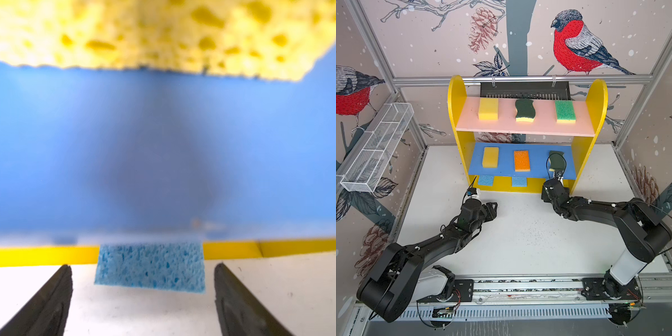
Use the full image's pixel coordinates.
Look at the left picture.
Distance of the light-blue sponge near (150, 273) from the gripper fingertips? Round it.
Answer:
Looks like 0.04 metres.
